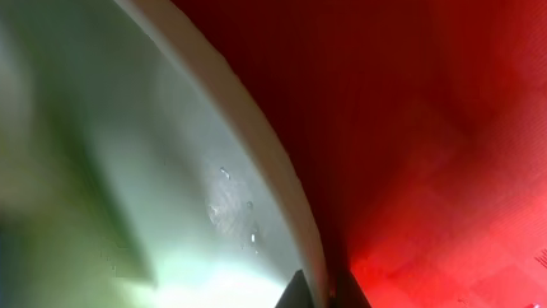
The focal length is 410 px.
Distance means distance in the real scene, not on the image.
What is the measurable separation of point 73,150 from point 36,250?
0.043 metres

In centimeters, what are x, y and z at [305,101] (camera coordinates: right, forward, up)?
(0.6, 7.7, 1.0)

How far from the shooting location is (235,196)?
0.310 ft

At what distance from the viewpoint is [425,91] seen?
0.066 meters

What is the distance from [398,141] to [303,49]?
0.94 inches

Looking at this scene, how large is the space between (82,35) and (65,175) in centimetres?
4.5

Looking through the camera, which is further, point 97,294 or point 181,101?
point 97,294

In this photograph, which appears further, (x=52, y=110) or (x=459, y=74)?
(x=52, y=110)

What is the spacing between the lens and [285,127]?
83 millimetres

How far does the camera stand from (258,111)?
82 millimetres

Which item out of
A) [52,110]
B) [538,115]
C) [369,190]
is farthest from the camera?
[52,110]

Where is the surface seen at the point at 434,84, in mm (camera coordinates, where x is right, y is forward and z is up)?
(27, 65, 11)

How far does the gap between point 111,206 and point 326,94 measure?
7.3cm

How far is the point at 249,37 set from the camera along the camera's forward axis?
3.00 inches

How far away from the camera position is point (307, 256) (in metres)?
0.083

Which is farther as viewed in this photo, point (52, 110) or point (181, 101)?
point (52, 110)

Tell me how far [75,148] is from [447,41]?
0.094 meters

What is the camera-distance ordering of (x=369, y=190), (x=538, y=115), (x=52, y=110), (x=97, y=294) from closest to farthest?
(x=538, y=115) < (x=369, y=190) < (x=52, y=110) < (x=97, y=294)

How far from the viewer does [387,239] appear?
0.280 feet

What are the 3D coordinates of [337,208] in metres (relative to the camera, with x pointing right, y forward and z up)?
(0.014, 0.087, -0.011)

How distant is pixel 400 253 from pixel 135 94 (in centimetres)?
6.6

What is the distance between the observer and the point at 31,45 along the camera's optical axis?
0.325 feet

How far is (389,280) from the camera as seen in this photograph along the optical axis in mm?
91
